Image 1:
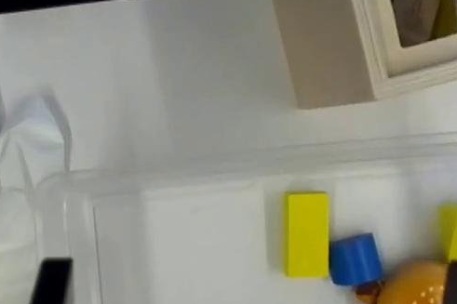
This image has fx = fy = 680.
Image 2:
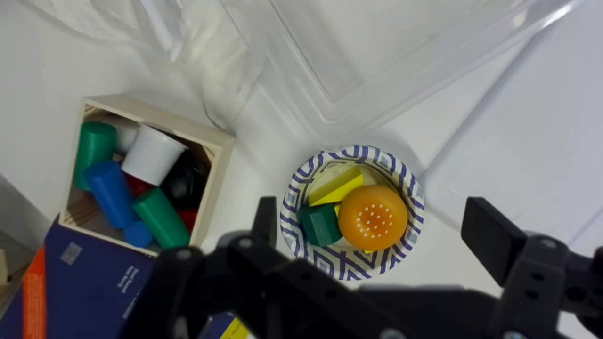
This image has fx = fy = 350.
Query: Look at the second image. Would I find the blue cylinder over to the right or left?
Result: left
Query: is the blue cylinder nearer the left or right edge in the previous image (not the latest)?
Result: right
